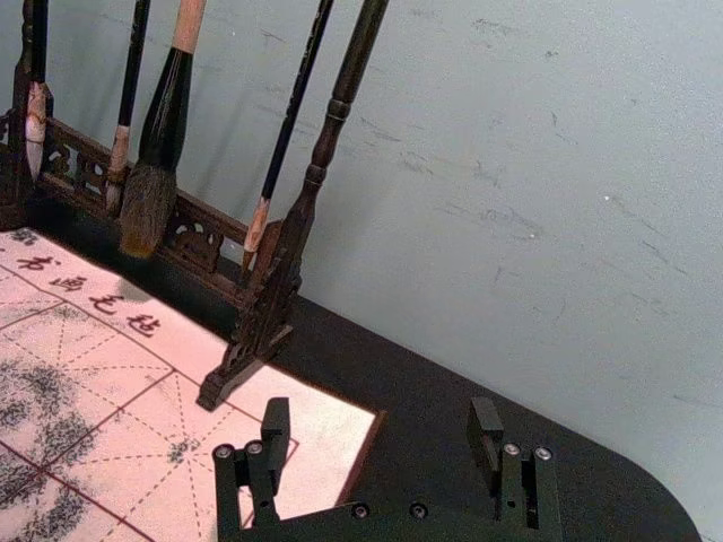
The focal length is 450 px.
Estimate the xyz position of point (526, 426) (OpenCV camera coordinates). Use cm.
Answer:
(14.9, 13.8, 39.2)

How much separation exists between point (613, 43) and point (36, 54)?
1.336ft

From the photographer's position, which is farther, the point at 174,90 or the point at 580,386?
the point at 580,386

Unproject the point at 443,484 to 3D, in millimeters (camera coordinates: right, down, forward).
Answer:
(58, 147, 304)

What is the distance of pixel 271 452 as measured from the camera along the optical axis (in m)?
0.140

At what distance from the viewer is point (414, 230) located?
0.401 metres

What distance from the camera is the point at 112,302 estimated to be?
341 mm

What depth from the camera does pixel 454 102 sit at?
1.174 feet

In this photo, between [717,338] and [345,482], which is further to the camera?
[717,338]

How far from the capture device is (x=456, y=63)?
0.349 m

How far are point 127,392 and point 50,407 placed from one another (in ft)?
0.131

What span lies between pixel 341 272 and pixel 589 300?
22.1cm

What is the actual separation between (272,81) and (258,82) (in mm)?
15

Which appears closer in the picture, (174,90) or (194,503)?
(194,503)

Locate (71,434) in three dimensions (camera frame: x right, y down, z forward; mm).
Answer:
(-157, 89, 242)

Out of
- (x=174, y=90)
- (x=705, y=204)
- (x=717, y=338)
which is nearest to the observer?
(x=174, y=90)

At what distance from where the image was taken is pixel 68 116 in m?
0.470

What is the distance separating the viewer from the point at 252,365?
0.317 meters

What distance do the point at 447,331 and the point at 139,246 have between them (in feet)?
0.895

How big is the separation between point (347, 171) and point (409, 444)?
23.5 centimetres

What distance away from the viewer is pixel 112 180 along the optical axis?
313mm

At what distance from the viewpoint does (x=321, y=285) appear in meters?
0.443

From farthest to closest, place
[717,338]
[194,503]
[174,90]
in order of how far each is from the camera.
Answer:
[717,338]
[174,90]
[194,503]
